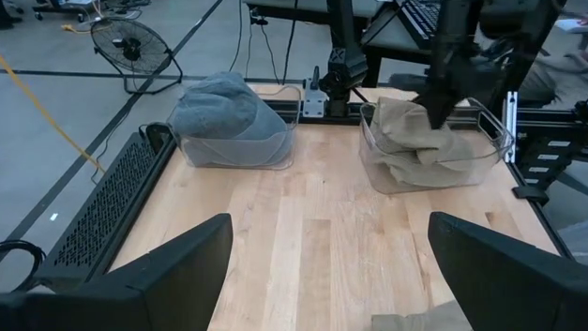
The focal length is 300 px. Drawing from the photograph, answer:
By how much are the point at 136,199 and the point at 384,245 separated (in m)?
0.454

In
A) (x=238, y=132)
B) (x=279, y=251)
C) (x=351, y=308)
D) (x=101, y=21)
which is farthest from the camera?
(x=101, y=21)

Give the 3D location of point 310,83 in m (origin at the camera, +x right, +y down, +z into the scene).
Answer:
(0.046, -0.224, 0.836)

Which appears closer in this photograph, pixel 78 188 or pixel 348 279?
pixel 348 279

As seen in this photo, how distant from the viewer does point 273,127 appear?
0.637 meters

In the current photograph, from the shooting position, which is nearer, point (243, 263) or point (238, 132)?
point (243, 263)

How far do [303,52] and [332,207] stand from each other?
8.778ft

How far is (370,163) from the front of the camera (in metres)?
0.632

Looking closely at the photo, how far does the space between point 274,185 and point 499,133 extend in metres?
0.515

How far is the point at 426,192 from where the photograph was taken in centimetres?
58.5

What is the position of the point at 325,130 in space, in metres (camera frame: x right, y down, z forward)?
(0.076, -0.083, 0.729)

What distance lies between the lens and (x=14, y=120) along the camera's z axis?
227.5 centimetres

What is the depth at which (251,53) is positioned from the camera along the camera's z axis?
9.782 feet

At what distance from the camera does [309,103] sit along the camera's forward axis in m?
0.774

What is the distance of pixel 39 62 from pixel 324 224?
141.79 inches

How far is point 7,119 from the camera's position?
2.285 meters

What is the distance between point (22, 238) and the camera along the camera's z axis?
154.2cm

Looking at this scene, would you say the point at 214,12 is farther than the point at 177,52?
Yes

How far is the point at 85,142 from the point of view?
206.5 cm

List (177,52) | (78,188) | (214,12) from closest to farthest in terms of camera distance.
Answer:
(78,188) < (177,52) < (214,12)

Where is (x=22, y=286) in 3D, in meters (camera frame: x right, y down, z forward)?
(-1.147, 0.510, 1.281)

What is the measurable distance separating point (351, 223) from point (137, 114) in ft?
7.271
